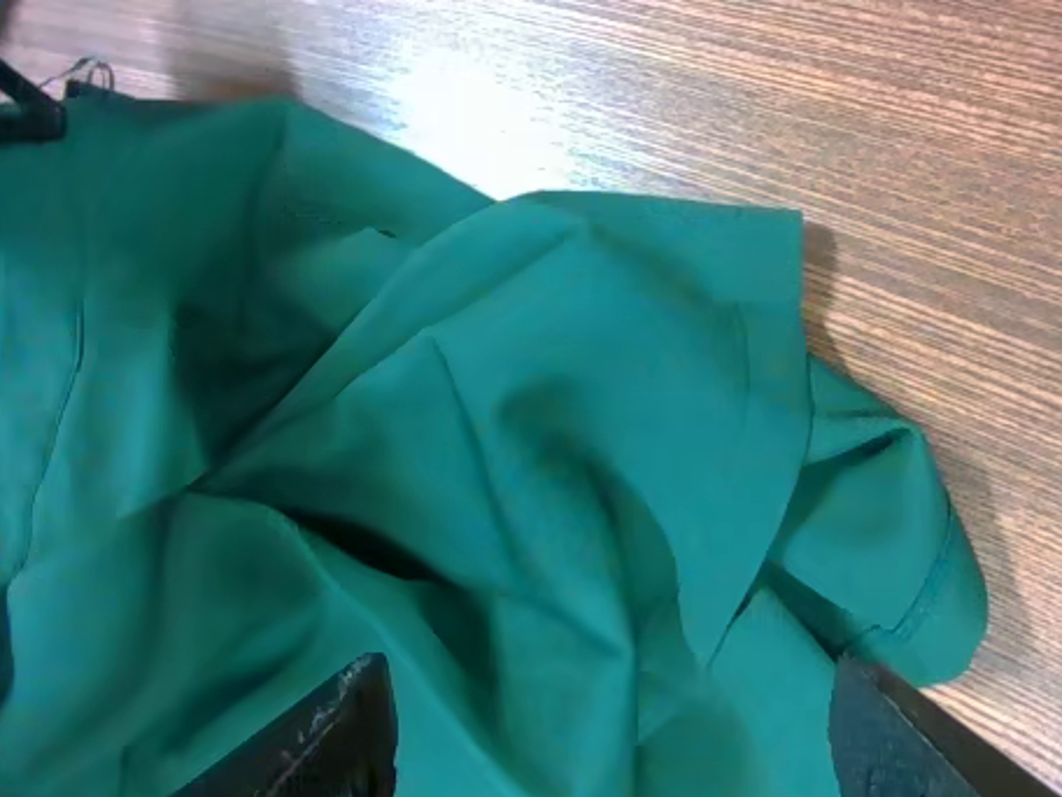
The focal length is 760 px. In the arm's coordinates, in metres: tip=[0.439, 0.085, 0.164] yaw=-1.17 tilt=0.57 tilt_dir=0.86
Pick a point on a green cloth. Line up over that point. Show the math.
Green cloth: pixel (413, 420)
Where the gripper would land: (761, 562)
Gap right in the picture ≈ -0.129 m
Gap up in the picture ≈ 0.046 m
Picture right, in the arm's axes = (cos(yaw), sin(yaw)) = (cos(-1.17), sin(-1.17)) = (0.390, -0.921)
Picture up, in the arm's axes = (-sin(yaw), cos(yaw)) = (0.921, 0.390)
Move = gap right × picture right + gap up × picture up = -0.129 × (0.390, -0.921) + 0.046 × (0.921, 0.390) = (-0.008, 0.137) m
New position = tip + move = (0.439, 0.085) + (-0.008, 0.137) = (0.431, 0.222) m
Length of the move = √((-0.008)² + 0.137²) = 0.137 m
Lined up before the move (within 0.02 m)? 0.137 ≥ 0.02, so no
